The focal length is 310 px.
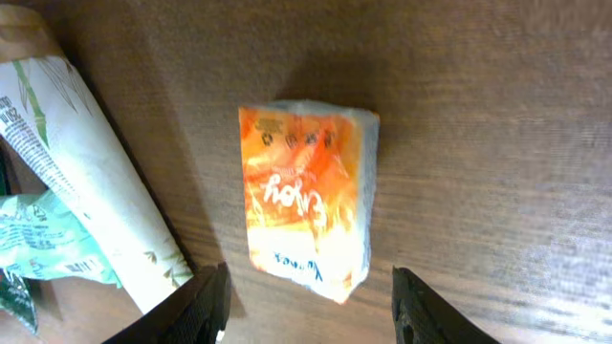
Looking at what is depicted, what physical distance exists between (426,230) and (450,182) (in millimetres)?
24

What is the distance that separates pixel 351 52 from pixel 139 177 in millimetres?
147

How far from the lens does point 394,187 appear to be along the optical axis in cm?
13.0

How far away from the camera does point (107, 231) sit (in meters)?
0.18

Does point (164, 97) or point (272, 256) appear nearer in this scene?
point (272, 256)

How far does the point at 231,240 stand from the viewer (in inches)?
7.13

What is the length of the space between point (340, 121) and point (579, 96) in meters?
0.07

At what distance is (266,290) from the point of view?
0.18m

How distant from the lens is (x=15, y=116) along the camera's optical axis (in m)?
0.15

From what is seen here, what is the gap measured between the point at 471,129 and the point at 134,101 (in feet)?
0.58

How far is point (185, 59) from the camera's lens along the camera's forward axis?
0.512ft

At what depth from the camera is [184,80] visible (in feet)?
0.53

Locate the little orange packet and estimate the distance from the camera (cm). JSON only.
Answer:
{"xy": [306, 195], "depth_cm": 11.1}

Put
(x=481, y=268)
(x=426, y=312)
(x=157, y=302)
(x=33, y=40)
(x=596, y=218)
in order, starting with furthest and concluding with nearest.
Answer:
(x=157, y=302), (x=33, y=40), (x=481, y=268), (x=596, y=218), (x=426, y=312)

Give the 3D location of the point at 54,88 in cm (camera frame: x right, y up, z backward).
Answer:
(-12.8, 4.2, -15.8)

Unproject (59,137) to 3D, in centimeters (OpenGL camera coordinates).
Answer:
(-12.5, 1.7, -15.8)

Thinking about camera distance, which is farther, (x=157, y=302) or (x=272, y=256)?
(x=157, y=302)

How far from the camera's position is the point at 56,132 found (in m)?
0.16
